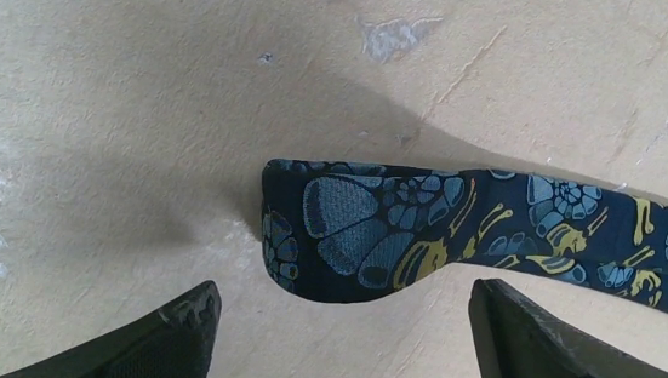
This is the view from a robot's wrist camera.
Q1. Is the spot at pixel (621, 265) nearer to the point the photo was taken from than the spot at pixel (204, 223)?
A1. Nope

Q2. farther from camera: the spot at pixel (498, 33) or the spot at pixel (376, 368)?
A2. The spot at pixel (376, 368)

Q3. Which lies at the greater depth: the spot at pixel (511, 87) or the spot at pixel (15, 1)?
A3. The spot at pixel (511, 87)

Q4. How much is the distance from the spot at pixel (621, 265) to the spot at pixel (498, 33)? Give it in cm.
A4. 13.3 centimetres

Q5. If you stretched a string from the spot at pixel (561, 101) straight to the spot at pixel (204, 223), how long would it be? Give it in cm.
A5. 14.2 centimetres

